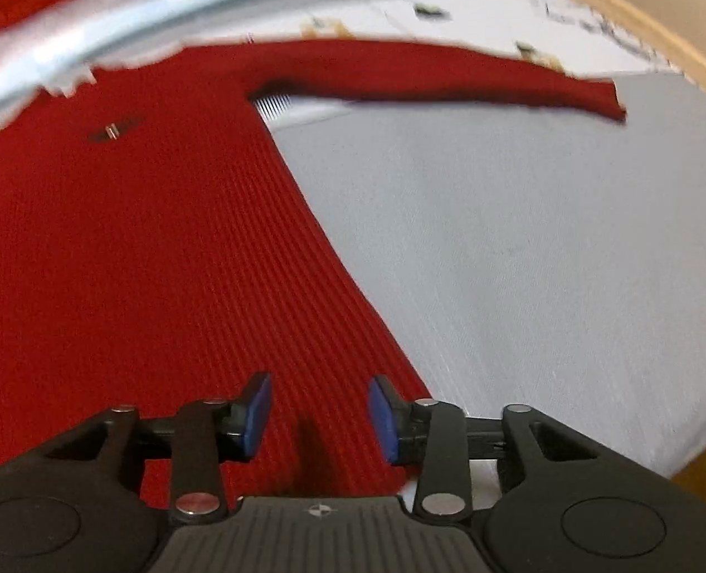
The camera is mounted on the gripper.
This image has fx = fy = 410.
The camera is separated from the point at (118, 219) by 29.8 centimeters.
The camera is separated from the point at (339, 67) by 40.4 centimeters.
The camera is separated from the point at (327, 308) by 24.5 centimeters.
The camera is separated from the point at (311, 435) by 19.7 centimeters.
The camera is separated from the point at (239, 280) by 26.1 centimeters.
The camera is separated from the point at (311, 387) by 21.3 centimeters.
